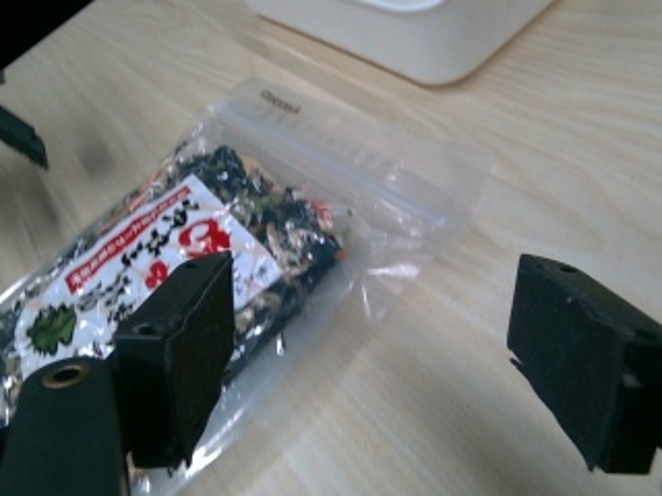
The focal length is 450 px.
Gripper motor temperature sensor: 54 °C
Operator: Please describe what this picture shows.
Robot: The picture shows a clear resealable plastic packet of dark, mixed dried contents lying on a light wood-grain surface, with black gripper jaws in the foreground and part of a white container at the top.
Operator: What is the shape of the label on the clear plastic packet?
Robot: The label is approximately rectangular.
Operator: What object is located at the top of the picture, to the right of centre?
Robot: It is a white container with rounded corners, only partly in view.
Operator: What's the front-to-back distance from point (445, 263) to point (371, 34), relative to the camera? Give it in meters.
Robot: approx. 0.049 m
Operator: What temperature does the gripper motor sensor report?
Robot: 54 °C
